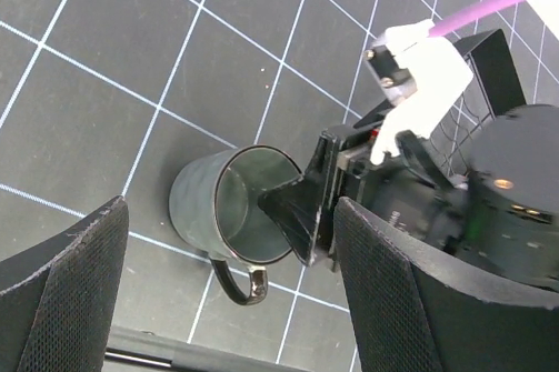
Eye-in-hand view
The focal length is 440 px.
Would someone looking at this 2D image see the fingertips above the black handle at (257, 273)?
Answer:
yes
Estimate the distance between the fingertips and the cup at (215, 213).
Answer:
6 inches
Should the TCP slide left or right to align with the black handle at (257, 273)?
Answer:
right
